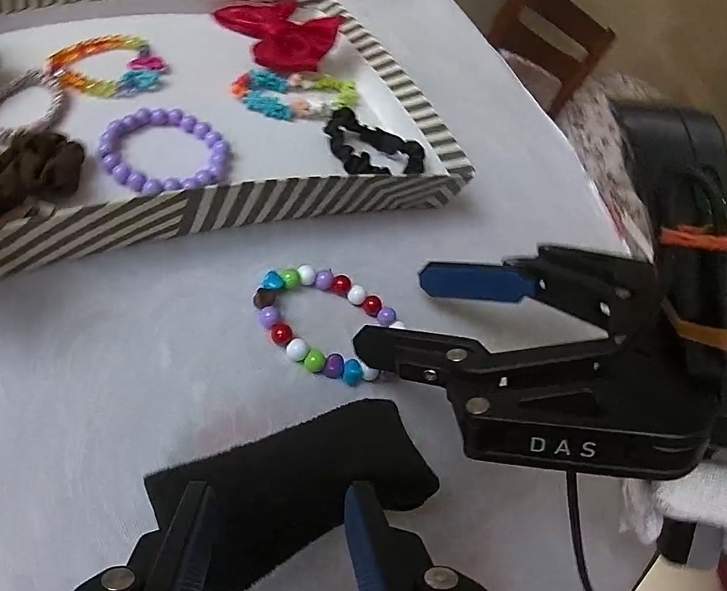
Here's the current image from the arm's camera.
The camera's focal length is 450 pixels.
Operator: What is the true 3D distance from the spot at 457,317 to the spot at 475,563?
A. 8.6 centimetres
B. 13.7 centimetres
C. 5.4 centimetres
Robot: B
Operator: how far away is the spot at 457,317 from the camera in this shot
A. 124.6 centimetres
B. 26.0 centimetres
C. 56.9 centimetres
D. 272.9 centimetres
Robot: B
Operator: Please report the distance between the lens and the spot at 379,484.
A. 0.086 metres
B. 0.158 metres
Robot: B
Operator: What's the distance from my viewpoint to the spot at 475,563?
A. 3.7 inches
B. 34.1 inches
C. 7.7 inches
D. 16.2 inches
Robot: C
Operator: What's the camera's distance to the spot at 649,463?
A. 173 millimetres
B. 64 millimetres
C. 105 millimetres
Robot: C
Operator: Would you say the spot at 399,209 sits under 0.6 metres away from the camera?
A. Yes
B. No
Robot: A
